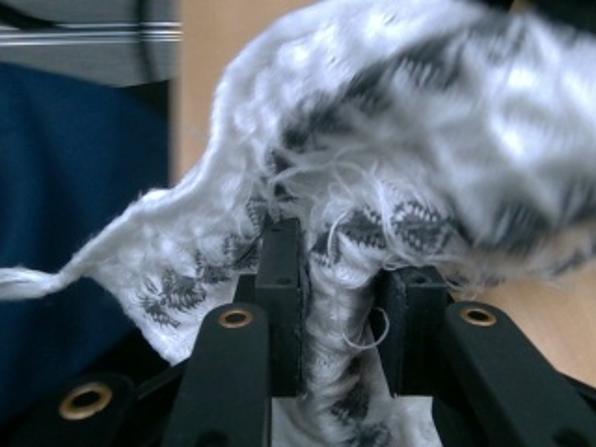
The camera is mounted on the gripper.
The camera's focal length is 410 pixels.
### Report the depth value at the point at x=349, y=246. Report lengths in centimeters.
8.3

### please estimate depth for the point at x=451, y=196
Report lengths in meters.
0.081

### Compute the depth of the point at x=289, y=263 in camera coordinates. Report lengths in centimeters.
8.0

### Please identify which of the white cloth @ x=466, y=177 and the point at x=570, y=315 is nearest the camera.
white cloth @ x=466, y=177

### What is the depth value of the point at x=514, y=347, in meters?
0.061

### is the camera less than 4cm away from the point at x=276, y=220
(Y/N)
N

